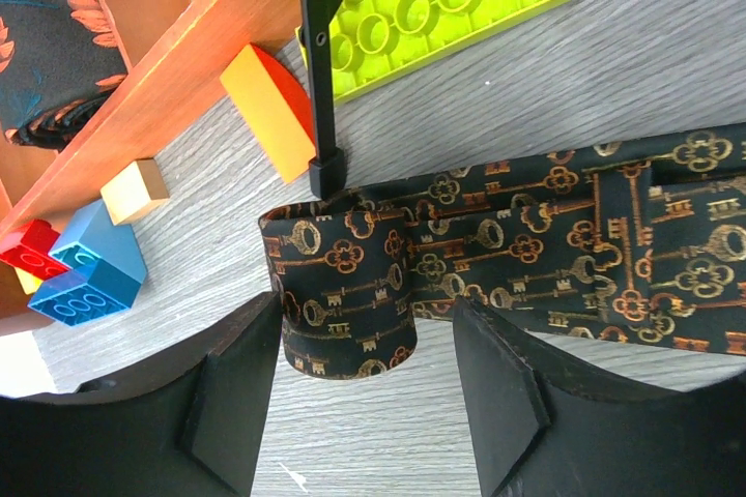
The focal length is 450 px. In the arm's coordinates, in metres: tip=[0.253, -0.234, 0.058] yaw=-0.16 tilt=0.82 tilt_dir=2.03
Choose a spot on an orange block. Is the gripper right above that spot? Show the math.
Orange block: at (267, 93)
Where the gripper would land: (363, 304)
Error right in the picture ≈ -0.061 m
Error up in the picture ≈ 0.072 m
Picture right, in the arm's axes = (cos(yaw), sin(yaw)) = (cos(-0.16), sin(-0.16)) = (0.987, -0.159)
Picture up, in the arm's axes = (-sin(yaw), cos(yaw)) = (0.159, 0.987)
Move = error right * picture right + error up * picture up = -0.061 * (0.987, -0.159) + 0.072 * (0.159, 0.987) = (-0.049, 0.081) m
Target = tip + move = (0.253, -0.234) + (-0.049, 0.081) = (0.204, -0.153) m
Length of the move = sqrt((-0.049)^2 + 0.081^2) = 0.095 m
Lined up (within 0.02 m)? 0.095 >= 0.02, so no
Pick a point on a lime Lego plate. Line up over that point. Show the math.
Lime Lego plate: at (393, 35)
Where the gripper would land: (363, 304)
Error right in the picture ≈ -0.006 m (measured in the arm's xy plane; from this camera angle, the point appears right of the landing spot)
Error up in the picture ≈ 0.089 m
Picture right, in the arm's axes = (cos(yaw), sin(yaw)) = (cos(-0.16), sin(-0.16)) = (0.987, -0.159)
Picture up, in the arm's axes = (-sin(yaw), cos(yaw)) = (0.159, 0.987)
Move = error right * picture right + error up * picture up = -0.006 * (0.987, -0.159) + 0.089 * (0.159, 0.987) = (0.008, 0.089) m
Target = tip + move = (0.253, -0.234) + (0.008, 0.089) = (0.261, -0.145) m
Length of the move = sqrt(0.008^2 + 0.089^2) = 0.089 m
Lined up to begin with (within 0.02 m)? 0.089 >= 0.02, so no
